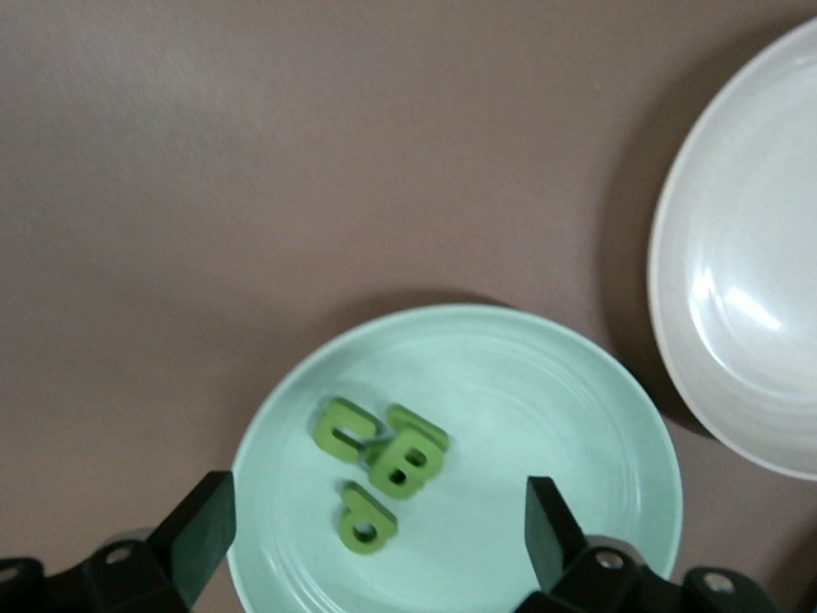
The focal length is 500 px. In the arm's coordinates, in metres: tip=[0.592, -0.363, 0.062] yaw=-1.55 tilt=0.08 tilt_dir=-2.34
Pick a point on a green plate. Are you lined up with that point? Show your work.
Green plate: pixel (563, 423)
Going straight down, the gripper lands at: (382, 434)
Offset right in the image ≈ 0.084 m
Offset up in the image ≈ 0.000 m
Image right, in the arm's axes = (cos(yaw), sin(yaw)) = (cos(-1.55), sin(-1.55)) = (0.021, -1.000)
Image up, in the arm's axes = (-sin(yaw), cos(yaw)) = (1.000, 0.021)
Move = offset right × image right + offset up × image up = 0.084 × (0.021, -1.000) + 0.000 × (1.000, 0.021) = (0.002, -0.084) m
Target = tip + move = (0.592, -0.363) + (0.002, -0.084) = (0.594, -0.447) m
Distance to move = √(0.002² + (-0.084)²) = 0.084 m
Lined up (within 0.02 m)? 0.084 ≥ 0.02, so no
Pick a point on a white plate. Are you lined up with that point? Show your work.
White plate: pixel (753, 319)
Going straight down, the gripper lands at: (382, 434)
Offset right in the image ≈ 0.171 m
Offset up in the image ≈ 0.046 m
Image right, in the arm's axes = (cos(yaw), sin(yaw)) = (cos(-1.55), sin(-1.55)) = (0.021, -1.000)
Image up, in the arm's axes = (-sin(yaw), cos(yaw)) = (1.000, 0.021)
Move = offset right × image right + offset up × image up = 0.171 × (0.021, -1.000) + 0.046 × (1.000, 0.021) = (0.050, -0.170) m
Target = tip + move = (0.592, -0.363) + (0.050, -0.170) = (0.642, -0.533) m
Distance to move = √(0.050² + (-0.170)²) = 0.177 m
Lined up (within 0.02 m)? 0.177 ≥ 0.02, so no
